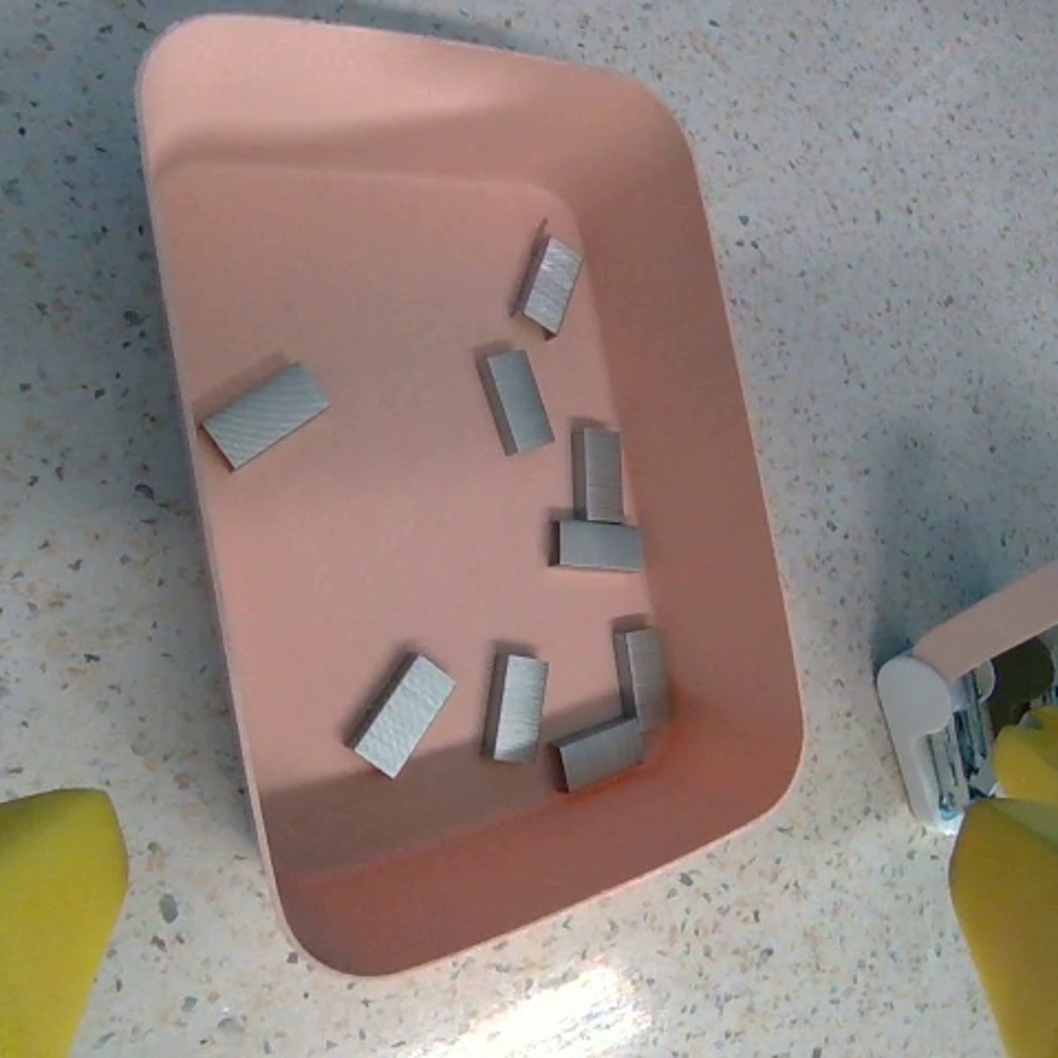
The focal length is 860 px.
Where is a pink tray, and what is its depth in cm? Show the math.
Pixel: (732, 472)
Edge pixels: (202, 512), (746, 414)
Span in the image = sqrt((746 - 202)^2 + (512 - 414)^2) = 553 px
True span ≈ 12.9 cm
Depth = focal length * true span / span in the image = 860 * 12.9 / 553 = 20.1 cm
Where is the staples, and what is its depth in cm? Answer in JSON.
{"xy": [516, 402], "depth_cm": 22.3}
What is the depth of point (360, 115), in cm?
19.5
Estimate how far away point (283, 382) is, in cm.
19.3
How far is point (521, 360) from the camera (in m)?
0.225
